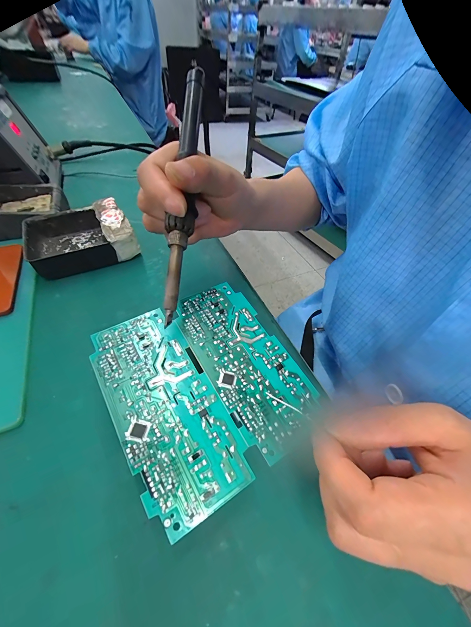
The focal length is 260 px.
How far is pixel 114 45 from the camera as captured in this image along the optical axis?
4.363 ft

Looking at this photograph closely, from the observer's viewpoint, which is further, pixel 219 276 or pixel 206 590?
pixel 219 276

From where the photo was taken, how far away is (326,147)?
28.7cm

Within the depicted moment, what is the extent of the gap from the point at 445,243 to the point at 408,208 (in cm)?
3.8

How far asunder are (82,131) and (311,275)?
108.5 cm

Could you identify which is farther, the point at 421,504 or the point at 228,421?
the point at 228,421

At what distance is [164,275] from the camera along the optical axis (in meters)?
0.27

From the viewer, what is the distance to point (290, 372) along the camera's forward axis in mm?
182

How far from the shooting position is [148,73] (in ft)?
4.49

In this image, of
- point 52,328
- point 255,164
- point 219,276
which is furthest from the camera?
point 255,164

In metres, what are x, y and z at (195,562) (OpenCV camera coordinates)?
(-0.020, 0.127, 0.131)

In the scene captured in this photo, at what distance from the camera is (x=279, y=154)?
1.65 m

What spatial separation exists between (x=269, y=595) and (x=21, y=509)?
13.5cm

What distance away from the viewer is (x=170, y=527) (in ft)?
0.42

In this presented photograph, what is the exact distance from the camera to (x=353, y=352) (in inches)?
10.95

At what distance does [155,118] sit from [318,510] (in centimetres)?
185.9

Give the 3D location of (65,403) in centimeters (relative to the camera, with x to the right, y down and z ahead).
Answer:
(-11.6, 6.2, 17.5)

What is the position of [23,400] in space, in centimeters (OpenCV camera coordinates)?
(-14.4, 5.9, 17.4)

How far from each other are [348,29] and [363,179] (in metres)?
2.06

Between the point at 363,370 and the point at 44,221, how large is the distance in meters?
0.38

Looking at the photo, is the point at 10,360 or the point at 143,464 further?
the point at 10,360

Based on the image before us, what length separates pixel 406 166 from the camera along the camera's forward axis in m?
0.19

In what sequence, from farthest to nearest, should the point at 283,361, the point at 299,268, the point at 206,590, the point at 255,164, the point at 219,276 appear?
the point at 255,164 > the point at 299,268 > the point at 219,276 > the point at 283,361 > the point at 206,590
